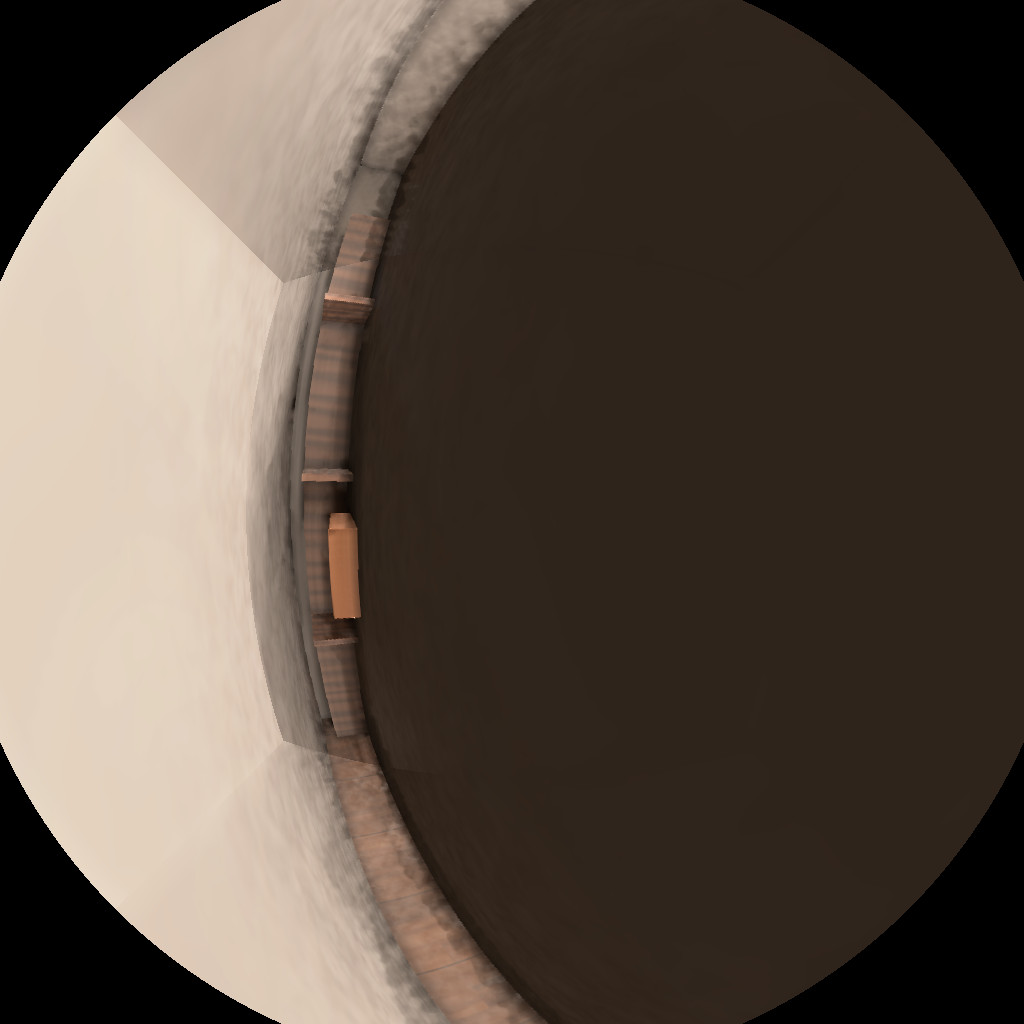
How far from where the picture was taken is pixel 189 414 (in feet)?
0.431

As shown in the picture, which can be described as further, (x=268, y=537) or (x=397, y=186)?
(x=397, y=186)

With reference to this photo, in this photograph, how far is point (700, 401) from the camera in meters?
0.082

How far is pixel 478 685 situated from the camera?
0.200 metres

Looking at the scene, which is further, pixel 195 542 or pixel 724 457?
pixel 195 542

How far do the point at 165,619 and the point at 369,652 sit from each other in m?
0.620

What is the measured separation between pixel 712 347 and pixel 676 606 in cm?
7.6

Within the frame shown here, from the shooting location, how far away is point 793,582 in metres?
0.060

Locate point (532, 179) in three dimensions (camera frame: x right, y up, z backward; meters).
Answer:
(0.013, 0.211, -0.141)

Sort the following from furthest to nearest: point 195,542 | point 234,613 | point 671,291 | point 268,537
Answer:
point 268,537 → point 234,613 → point 195,542 → point 671,291

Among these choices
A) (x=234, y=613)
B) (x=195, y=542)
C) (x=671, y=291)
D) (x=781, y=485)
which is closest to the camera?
(x=781, y=485)

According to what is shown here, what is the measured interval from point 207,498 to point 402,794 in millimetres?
795

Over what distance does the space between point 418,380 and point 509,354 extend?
6.63 inches

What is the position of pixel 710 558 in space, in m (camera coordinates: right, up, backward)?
(0.054, -0.013, -0.081)

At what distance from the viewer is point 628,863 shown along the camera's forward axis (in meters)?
0.086

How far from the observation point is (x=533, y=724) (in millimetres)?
149

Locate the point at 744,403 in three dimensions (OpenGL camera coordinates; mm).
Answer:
(61, 28, -71)

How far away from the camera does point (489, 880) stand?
20.9 cm

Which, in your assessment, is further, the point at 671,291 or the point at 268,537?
the point at 268,537

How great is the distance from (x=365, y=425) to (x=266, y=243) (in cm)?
42.5

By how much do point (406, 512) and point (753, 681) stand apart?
31.4 cm

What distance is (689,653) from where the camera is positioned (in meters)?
0.084

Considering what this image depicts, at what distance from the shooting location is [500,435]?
6.81 inches
